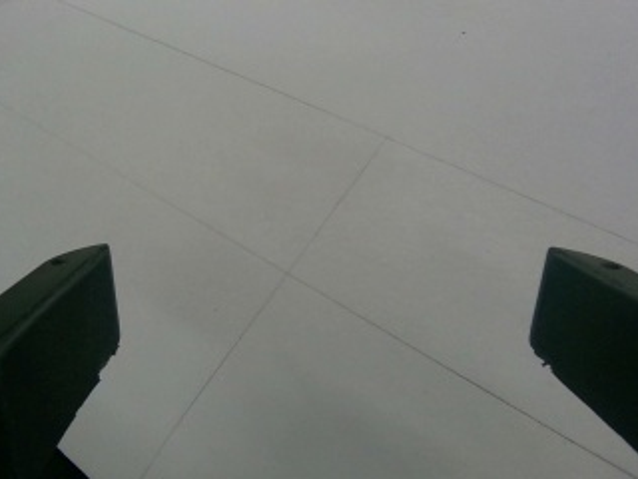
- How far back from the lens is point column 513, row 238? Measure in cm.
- 20.1 cm
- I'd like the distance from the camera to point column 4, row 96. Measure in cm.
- 25.4 cm
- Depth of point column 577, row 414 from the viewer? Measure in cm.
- 16.5 cm
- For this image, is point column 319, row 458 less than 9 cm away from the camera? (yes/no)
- no
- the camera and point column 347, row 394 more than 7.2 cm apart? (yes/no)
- yes
